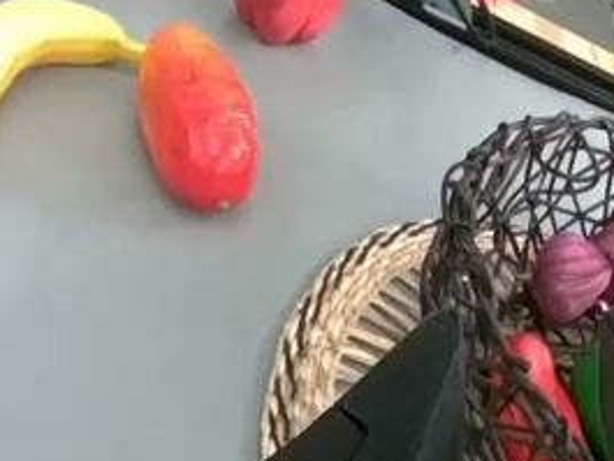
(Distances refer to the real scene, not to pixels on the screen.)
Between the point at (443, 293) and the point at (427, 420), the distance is 253 mm.
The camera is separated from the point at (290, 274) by 415 mm.
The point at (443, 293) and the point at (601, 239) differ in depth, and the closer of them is the point at (443, 293).
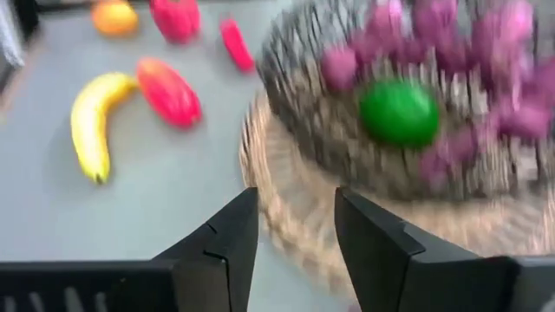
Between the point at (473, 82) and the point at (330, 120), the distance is 182 mm.
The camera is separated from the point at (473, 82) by 346 mm.
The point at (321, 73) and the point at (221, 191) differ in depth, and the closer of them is the point at (221, 191).
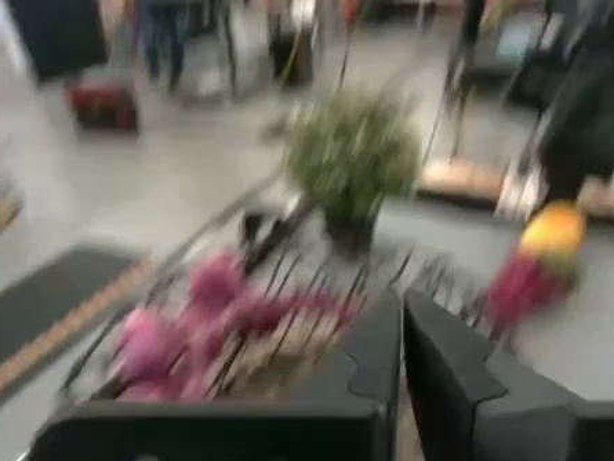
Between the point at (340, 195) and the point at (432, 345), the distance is 431 mm.
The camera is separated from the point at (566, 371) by 400 mm.
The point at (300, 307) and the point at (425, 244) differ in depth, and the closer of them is the point at (300, 307).
